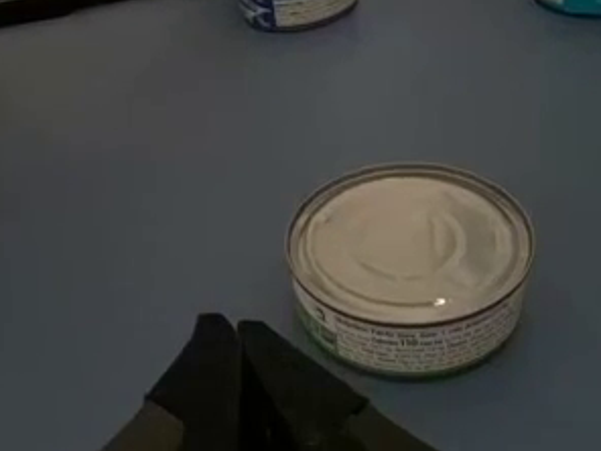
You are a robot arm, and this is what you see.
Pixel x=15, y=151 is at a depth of 0.39m.
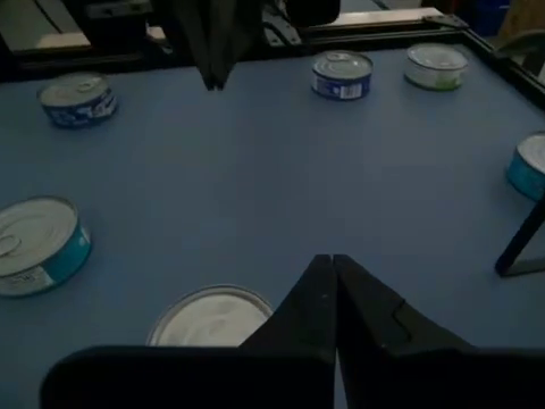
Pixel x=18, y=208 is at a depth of 0.33m.
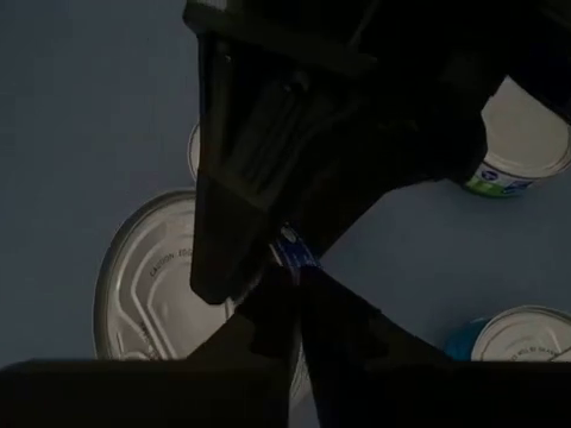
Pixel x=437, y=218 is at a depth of 0.26m.
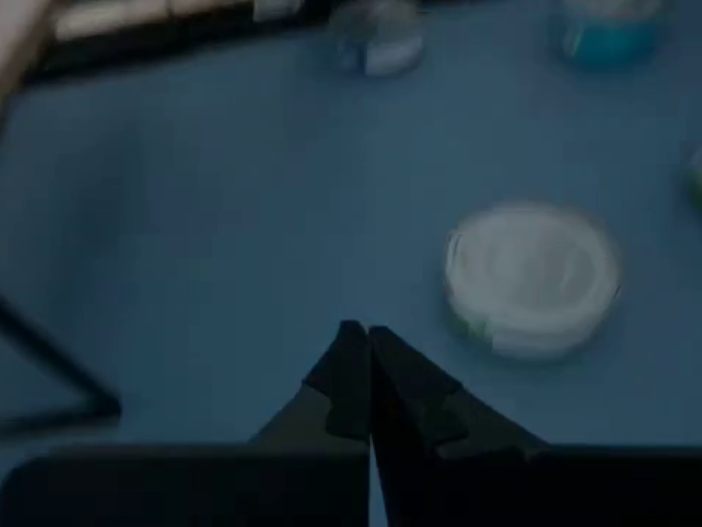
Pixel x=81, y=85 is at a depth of 0.49m.
